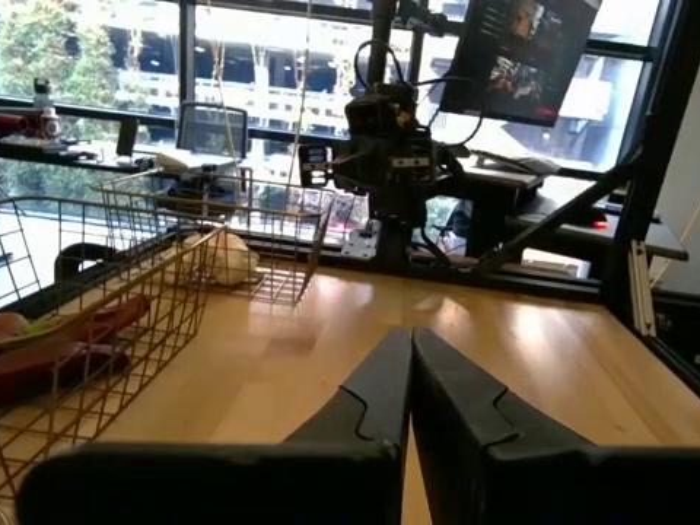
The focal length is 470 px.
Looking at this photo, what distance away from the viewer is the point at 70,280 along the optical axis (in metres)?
0.569

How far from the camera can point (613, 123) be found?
9.883ft

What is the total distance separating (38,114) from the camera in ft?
7.524

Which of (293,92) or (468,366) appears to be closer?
(468,366)

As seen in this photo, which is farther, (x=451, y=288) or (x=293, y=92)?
(x=293, y=92)

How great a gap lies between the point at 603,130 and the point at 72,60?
11.543 feet

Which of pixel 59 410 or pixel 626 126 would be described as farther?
pixel 626 126

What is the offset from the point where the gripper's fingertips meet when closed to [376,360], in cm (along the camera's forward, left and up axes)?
(-2.3, 1.0, 0.2)

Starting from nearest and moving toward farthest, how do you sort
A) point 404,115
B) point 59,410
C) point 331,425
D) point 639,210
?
point 331,425, point 59,410, point 404,115, point 639,210

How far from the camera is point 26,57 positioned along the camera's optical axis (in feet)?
10.379

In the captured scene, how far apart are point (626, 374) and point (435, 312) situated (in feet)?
0.782

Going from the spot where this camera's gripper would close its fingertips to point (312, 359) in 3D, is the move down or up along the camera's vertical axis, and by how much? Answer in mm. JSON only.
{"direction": "down", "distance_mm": 79}

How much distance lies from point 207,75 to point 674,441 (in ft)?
10.838

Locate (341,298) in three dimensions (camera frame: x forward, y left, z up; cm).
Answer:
(65.6, 1.0, -5.0)

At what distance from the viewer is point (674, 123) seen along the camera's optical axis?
0.646 metres

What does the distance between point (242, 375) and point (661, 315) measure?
0.672 meters

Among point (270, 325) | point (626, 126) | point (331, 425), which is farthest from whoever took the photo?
point (626, 126)

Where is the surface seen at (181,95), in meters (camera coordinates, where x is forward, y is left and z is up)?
(3.186, 1.117, 1.109)

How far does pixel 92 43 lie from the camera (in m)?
3.124

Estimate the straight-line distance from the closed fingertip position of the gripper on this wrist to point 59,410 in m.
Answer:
0.368

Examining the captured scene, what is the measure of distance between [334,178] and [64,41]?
3.410 meters

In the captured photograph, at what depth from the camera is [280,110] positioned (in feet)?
10.335

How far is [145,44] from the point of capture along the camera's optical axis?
311.4 centimetres

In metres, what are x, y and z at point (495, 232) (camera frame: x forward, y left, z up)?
(1.056, -0.328, 0.067)

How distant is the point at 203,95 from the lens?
125.27 inches

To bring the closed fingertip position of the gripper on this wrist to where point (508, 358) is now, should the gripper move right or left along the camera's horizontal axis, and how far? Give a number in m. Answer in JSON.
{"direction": "right", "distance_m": 0.167}
